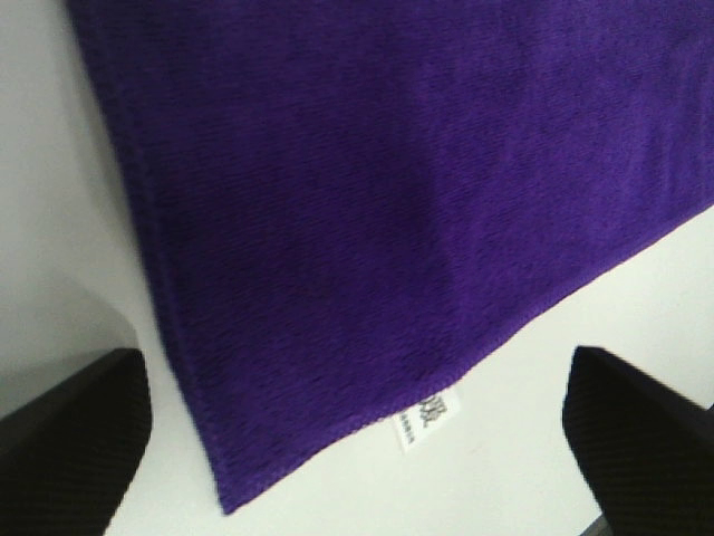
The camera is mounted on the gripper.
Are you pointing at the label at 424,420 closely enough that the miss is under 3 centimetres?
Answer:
no
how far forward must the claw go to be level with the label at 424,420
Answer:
In the gripper's forward direction, the gap from the tips to the label at 424,420 measures 36 millimetres.
